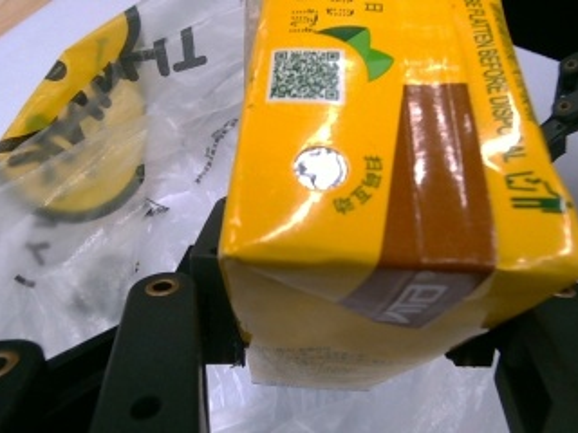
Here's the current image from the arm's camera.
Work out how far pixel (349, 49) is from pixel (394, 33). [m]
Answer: 0.009 m.
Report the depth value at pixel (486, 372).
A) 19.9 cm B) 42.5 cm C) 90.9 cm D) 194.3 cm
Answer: A) 19.9 cm
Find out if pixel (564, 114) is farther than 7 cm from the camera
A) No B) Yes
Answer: B) Yes
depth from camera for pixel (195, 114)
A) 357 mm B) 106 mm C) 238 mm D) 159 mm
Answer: C) 238 mm
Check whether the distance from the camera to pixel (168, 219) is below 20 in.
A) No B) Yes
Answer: B) Yes
